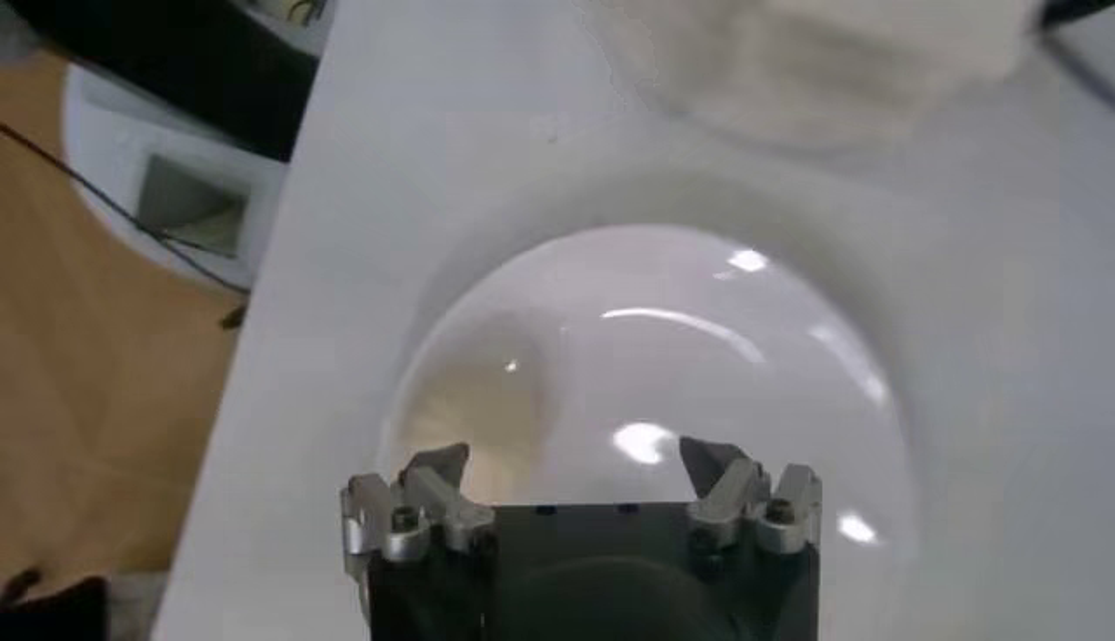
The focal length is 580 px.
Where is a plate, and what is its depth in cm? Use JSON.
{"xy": [732, 401], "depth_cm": 35.8}
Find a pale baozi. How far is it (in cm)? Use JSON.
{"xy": [486, 392], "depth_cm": 34.5}
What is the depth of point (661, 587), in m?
0.136
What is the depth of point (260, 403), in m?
0.356
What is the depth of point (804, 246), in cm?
37.0
